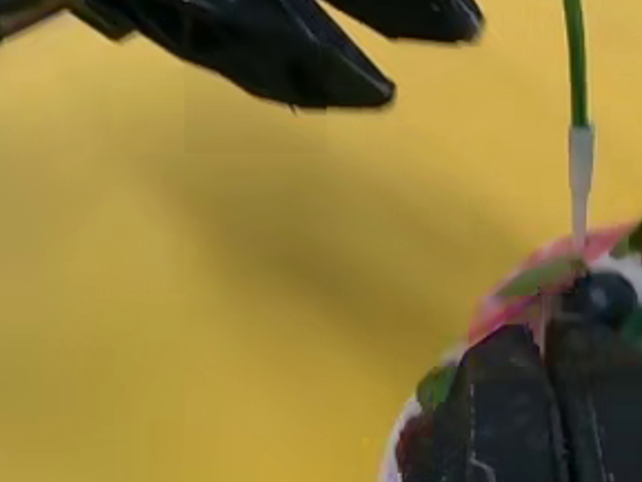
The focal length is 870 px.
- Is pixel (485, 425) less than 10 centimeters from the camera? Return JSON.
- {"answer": true}
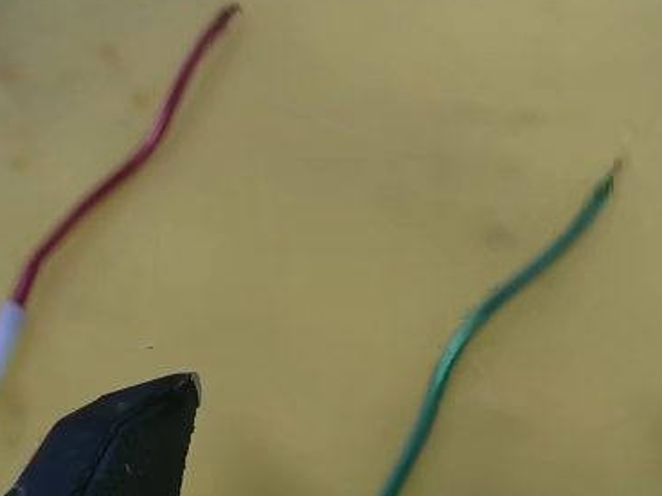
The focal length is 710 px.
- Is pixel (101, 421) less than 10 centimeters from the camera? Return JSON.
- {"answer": true}
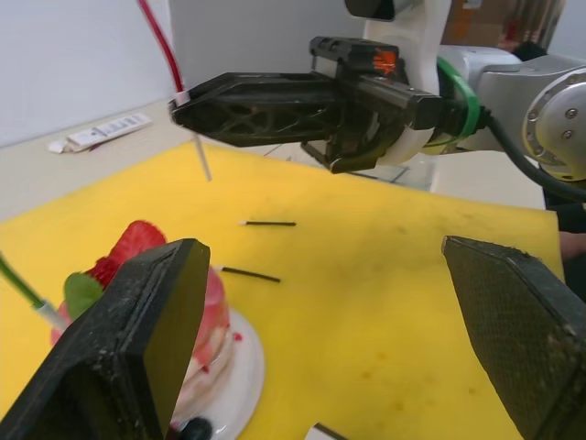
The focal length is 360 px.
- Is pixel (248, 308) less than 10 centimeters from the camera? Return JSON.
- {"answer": false}
